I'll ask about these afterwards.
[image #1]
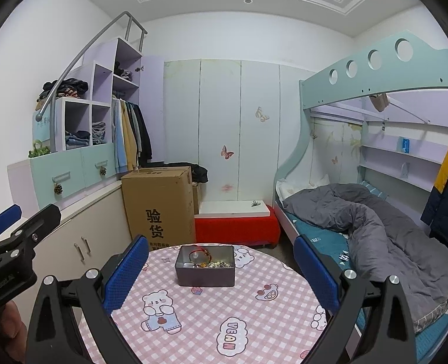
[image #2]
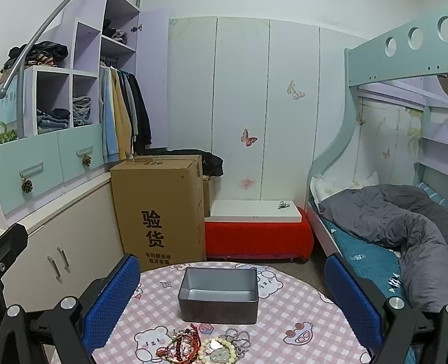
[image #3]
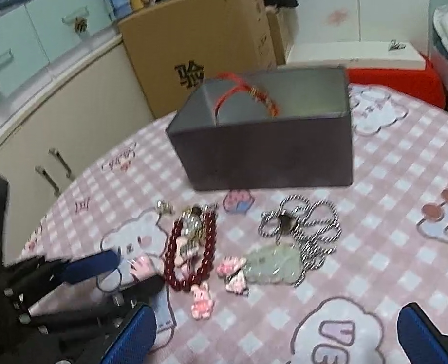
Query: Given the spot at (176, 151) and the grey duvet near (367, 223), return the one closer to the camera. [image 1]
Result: The grey duvet near (367, 223).
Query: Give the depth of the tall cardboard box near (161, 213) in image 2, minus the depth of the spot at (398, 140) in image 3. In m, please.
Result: 0.87 m.
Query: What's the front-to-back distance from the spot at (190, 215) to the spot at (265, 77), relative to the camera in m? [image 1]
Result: 0.29 m.
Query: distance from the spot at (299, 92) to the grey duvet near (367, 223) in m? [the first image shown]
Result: 1.42 m.
